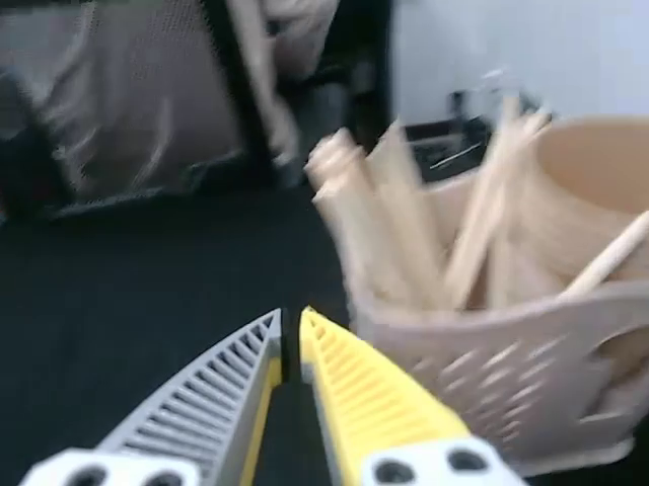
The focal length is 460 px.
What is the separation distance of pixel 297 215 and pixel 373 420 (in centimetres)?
35.6

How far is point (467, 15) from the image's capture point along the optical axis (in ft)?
4.626

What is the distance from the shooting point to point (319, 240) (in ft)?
1.340

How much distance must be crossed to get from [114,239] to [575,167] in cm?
38.3

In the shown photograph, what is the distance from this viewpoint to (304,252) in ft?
1.309

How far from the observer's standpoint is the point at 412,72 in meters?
1.572

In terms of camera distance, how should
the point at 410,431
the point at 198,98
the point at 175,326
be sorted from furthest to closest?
1. the point at 198,98
2. the point at 175,326
3. the point at 410,431

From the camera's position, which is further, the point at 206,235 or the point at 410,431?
the point at 206,235

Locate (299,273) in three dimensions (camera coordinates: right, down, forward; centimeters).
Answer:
(-1.1, 3.1, 38.1)

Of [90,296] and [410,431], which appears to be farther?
[90,296]

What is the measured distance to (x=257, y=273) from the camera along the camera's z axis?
1.264ft

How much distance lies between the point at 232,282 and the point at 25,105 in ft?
1.001

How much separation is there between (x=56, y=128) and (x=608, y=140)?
507 mm

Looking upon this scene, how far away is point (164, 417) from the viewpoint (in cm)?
8.5

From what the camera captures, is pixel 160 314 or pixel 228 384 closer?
pixel 228 384

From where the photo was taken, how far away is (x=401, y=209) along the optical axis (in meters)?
0.202

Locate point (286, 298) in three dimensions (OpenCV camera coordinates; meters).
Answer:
(-0.021, 0.049, 0.362)

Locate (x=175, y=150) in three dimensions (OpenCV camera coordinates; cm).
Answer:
(-16.0, -10.0, 53.9)

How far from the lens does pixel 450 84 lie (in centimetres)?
158.3

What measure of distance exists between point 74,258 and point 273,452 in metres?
0.267

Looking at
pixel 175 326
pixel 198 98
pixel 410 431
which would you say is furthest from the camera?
pixel 198 98

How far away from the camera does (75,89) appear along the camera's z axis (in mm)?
476

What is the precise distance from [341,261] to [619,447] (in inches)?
8.63
